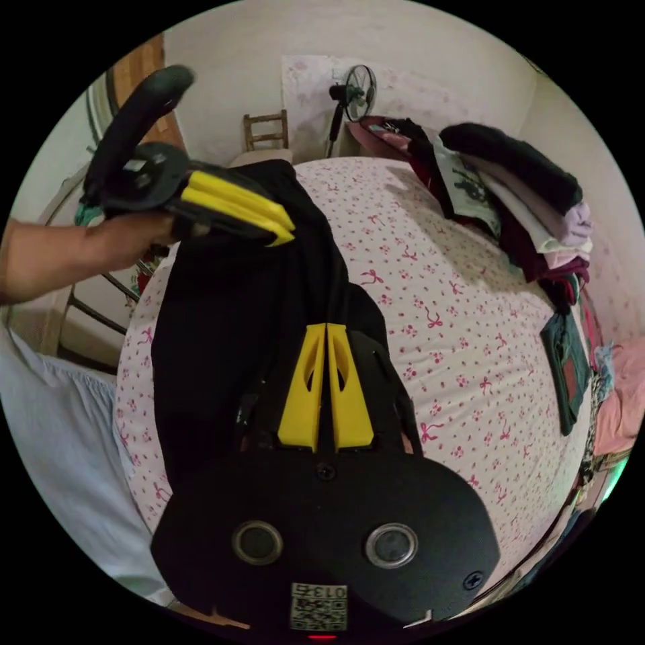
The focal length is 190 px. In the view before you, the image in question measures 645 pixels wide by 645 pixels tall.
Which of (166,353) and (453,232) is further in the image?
(453,232)

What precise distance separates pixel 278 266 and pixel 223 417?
181mm

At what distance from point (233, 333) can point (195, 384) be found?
0.069 meters

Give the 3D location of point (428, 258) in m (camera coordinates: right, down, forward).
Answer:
(0.169, -0.110, 0.266)

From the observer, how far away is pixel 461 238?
0.300 metres

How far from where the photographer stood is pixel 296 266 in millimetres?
222

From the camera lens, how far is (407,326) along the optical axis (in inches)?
8.57

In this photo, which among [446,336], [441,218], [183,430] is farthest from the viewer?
[441,218]

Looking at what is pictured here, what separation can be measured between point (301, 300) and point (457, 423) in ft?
0.781

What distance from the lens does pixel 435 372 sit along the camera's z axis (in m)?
0.197

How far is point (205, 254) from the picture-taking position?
220 mm

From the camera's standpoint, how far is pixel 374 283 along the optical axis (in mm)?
239

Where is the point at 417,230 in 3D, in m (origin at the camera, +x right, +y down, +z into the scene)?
(0.170, -0.173, 0.292)

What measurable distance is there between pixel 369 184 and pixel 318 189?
12.4 centimetres

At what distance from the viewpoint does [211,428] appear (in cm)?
15.1

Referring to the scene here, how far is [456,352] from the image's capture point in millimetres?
208

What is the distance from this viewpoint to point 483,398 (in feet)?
0.609

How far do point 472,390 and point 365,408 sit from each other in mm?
220

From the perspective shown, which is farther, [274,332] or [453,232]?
[453,232]

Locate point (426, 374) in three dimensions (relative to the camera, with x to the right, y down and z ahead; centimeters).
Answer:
(12.0, 5.7, 19.6)

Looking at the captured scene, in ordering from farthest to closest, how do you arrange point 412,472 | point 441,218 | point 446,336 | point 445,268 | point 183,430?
point 441,218 > point 445,268 > point 446,336 > point 183,430 > point 412,472

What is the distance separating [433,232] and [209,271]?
15.01 inches

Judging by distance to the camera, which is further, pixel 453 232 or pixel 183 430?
pixel 453 232
